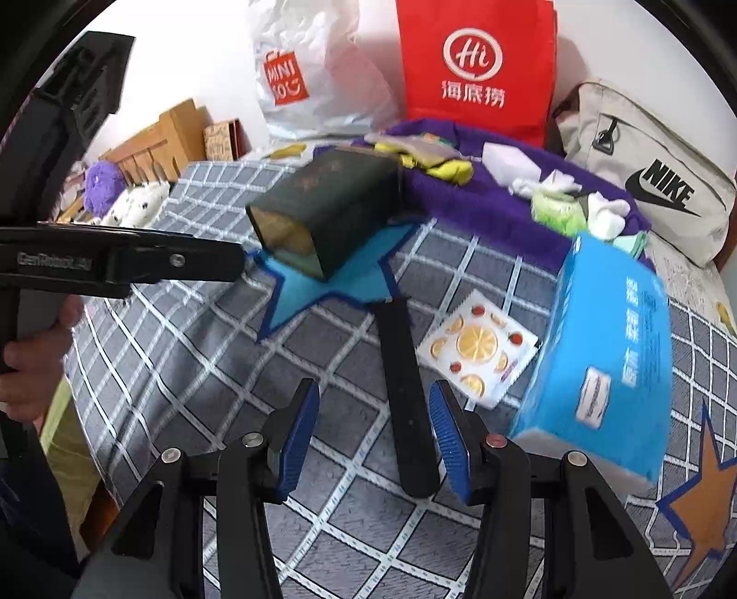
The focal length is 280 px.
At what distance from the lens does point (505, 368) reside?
6.43 inches

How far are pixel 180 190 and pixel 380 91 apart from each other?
38.1 centimetres

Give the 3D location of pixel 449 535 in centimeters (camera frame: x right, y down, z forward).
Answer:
(3.9, 11.6, 11.1)

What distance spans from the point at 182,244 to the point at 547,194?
0.306 metres

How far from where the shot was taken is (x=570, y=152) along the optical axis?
29.9cm

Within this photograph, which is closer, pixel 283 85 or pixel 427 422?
pixel 427 422

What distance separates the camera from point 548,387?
0.104m

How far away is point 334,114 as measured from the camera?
0.364 meters

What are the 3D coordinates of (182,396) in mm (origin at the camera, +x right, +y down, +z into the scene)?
(-139, 60, 164)

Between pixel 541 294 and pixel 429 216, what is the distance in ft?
0.408

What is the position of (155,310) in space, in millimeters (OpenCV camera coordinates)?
(-212, -3, 216)

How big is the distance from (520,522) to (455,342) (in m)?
0.139

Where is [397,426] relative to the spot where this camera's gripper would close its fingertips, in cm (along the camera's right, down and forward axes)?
(1.1, 2.6, 1.9)

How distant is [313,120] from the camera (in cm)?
37.7

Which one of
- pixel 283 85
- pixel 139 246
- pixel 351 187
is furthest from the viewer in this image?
pixel 283 85

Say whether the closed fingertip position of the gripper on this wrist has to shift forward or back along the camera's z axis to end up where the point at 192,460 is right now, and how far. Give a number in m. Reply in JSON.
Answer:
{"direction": "back", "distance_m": 0.064}

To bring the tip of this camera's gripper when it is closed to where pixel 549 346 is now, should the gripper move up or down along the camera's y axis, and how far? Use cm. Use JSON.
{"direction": "up", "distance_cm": 1.8}

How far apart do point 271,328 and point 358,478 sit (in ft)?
0.393

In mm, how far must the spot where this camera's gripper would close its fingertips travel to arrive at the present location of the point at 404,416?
35

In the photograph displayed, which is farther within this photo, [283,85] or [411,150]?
[283,85]

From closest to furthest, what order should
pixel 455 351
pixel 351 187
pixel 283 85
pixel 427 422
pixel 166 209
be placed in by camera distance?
pixel 427 422 < pixel 455 351 < pixel 351 187 < pixel 283 85 < pixel 166 209

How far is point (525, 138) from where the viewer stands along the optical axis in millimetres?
313

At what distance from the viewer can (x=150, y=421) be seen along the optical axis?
15.2 cm

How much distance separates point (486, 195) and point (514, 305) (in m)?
0.146

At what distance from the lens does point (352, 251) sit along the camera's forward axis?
23.0cm

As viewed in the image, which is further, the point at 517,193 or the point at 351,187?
the point at 517,193

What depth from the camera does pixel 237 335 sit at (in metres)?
0.195
